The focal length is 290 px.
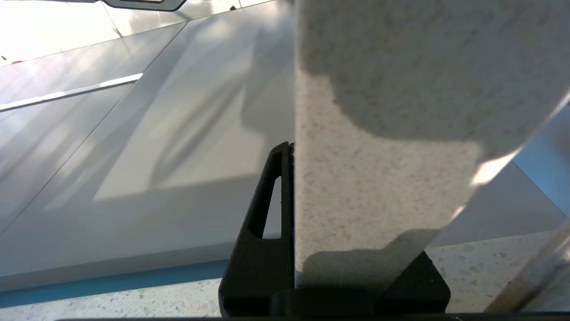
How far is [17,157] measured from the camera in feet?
1.041

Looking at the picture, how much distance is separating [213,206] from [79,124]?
263 mm

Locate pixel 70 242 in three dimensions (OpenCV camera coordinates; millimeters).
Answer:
(-152, 56, 202)

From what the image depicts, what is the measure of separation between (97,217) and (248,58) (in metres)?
0.284

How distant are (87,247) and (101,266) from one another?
2.5 centimetres

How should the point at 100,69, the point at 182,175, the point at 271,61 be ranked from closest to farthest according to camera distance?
1. the point at 182,175
2. the point at 271,61
3. the point at 100,69

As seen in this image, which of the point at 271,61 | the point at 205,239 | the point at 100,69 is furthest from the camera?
the point at 100,69

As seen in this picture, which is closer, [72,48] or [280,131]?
[280,131]

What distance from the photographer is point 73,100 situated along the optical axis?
0.420m

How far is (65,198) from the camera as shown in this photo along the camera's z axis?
24.2 centimetres

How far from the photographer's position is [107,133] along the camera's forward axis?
0.315 m

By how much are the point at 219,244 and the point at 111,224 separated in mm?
92

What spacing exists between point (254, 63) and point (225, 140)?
171mm

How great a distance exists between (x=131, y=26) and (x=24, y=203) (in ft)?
1.942

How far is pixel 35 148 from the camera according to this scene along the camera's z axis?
0.326 metres

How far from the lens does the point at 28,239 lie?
21.3 centimetres

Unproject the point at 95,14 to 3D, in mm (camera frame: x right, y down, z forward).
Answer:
(-454, -356, 681)

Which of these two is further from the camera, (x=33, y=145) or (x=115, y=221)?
(x=33, y=145)

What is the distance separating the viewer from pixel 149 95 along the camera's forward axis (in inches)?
14.69

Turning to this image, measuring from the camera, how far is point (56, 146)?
0.319 metres

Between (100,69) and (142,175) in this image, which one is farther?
(100,69)

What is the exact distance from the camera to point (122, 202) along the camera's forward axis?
22.4 cm

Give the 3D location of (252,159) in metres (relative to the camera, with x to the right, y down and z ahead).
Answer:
(-0.026, -0.002, 0.232)
